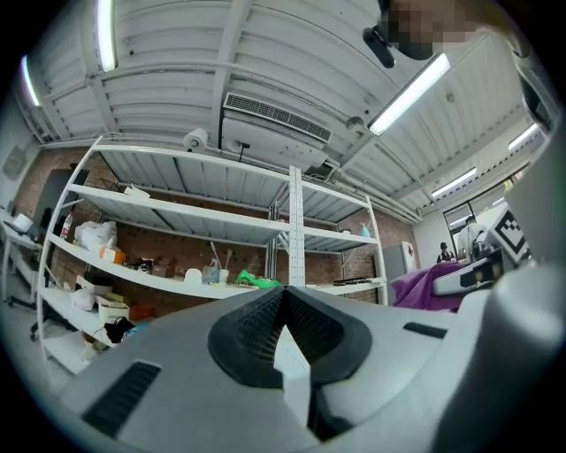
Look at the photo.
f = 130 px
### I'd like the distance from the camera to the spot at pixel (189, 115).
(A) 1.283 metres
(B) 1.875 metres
A

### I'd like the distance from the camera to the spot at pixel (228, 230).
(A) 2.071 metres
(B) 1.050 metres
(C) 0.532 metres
B

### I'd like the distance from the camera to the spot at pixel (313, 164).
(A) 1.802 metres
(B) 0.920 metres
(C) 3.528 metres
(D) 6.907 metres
A

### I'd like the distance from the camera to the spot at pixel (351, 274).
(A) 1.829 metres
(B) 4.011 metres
A

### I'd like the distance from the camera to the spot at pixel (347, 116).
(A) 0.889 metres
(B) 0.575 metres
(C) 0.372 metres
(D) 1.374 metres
D

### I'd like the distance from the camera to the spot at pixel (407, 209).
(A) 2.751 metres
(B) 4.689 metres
A

